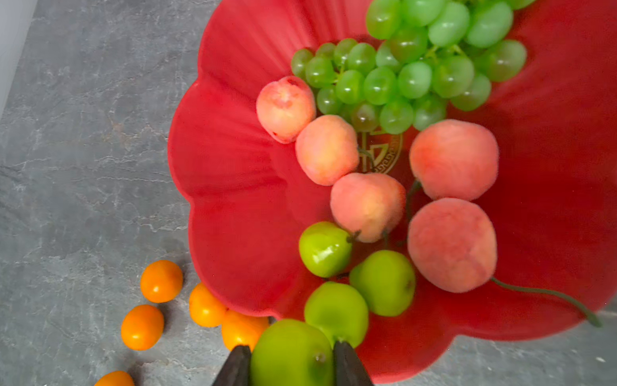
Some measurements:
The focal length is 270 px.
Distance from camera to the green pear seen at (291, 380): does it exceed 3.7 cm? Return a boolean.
true

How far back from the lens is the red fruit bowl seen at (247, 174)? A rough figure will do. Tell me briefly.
Roughly 20 cm from the viewpoint.

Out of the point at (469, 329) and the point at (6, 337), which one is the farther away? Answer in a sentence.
The point at (6, 337) lies farther out.

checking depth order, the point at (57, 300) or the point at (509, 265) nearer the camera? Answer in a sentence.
The closer one is the point at (509, 265).

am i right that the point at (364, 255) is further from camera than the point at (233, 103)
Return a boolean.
false

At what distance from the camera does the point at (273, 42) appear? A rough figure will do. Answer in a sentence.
That's 21 cm.

